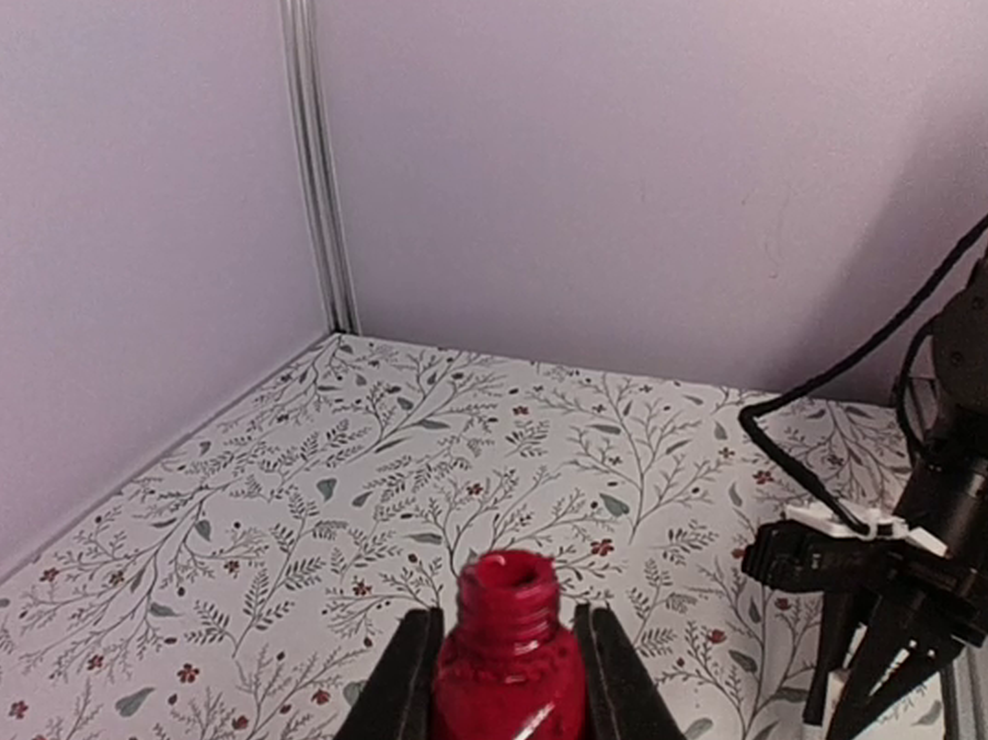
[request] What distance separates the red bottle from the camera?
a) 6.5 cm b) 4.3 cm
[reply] a
